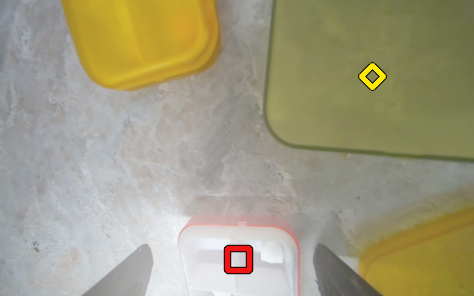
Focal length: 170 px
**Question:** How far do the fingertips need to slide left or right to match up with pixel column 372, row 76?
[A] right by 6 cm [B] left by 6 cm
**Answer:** [A]

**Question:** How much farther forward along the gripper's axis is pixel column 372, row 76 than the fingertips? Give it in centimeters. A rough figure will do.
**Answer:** 2 cm

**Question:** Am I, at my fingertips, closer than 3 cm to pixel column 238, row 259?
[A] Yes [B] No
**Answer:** [A]

